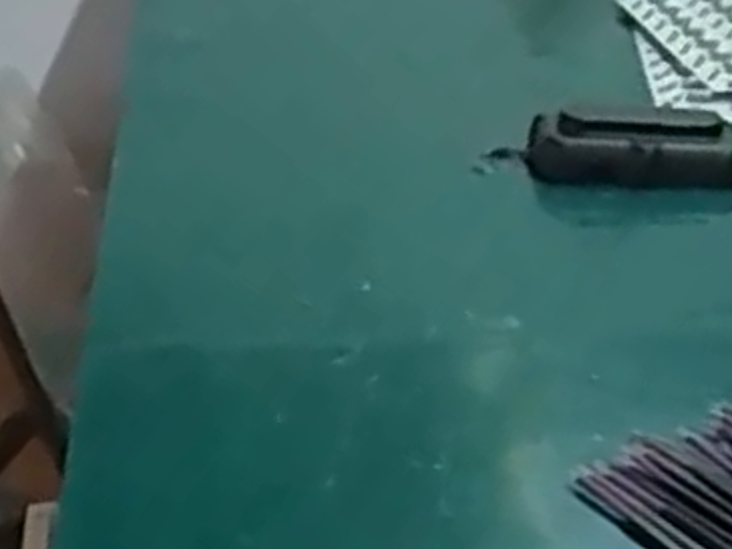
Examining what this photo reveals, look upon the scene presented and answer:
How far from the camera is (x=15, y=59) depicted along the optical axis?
4.822 feet

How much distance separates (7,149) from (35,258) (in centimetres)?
12.4

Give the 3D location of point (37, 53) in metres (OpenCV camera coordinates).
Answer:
(-0.362, -0.243, 1.473)

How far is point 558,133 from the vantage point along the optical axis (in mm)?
637

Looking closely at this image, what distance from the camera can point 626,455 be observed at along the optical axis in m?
0.41

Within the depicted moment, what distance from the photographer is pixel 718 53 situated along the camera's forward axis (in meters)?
0.76

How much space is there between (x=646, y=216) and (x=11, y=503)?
3.466ft

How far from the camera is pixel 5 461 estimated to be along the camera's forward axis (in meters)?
1.46

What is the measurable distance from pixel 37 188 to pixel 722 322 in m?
0.96

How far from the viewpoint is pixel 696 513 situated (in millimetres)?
389

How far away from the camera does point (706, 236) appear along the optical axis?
638mm

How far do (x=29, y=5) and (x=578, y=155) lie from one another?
1.00m

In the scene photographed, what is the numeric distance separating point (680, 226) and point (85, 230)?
0.92m

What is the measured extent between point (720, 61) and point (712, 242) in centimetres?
14.9

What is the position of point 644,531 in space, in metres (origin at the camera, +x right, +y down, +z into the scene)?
(0.086, 0.079, 0.382)

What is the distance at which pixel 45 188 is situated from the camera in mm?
1439

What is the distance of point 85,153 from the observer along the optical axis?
1451 millimetres

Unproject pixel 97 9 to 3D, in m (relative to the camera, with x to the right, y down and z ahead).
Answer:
(-0.300, -0.297, 1.497)
